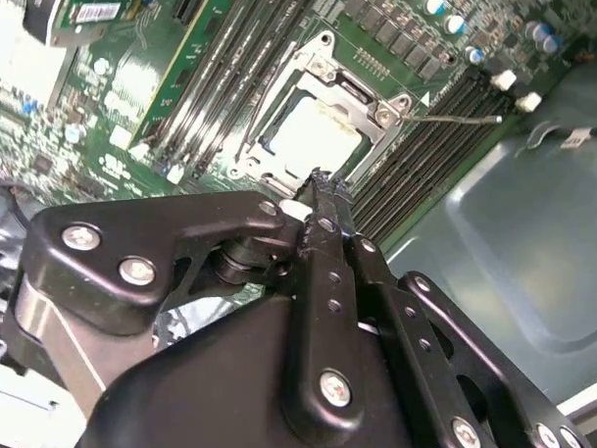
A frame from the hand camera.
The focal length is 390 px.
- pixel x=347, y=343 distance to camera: 7.4 centimeters.
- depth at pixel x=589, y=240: 15.8 centimeters.
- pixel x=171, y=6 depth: 19.7 centimeters.
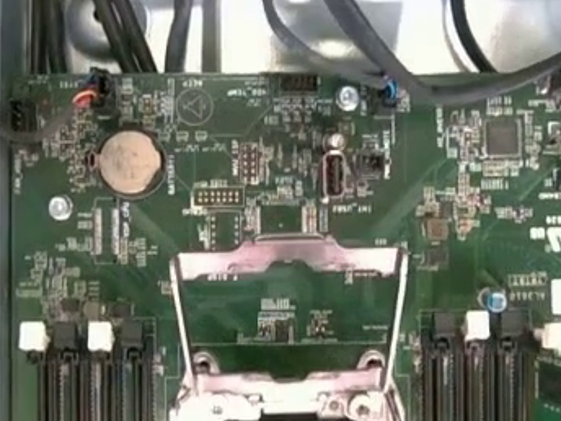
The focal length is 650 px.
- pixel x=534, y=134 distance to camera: 21.6 centimeters.
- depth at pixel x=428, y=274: 21.3 centimeters.
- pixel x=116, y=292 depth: 21.0 centimeters.
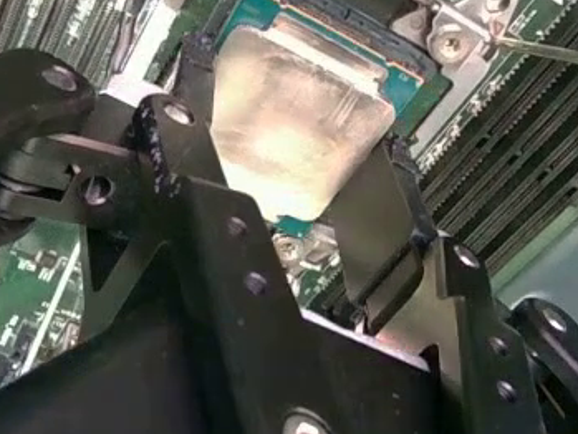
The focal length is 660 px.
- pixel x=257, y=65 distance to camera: 13.6 centimeters.
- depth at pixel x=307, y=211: 16.2 centimeters.
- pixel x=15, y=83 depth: 9.4 centimeters.
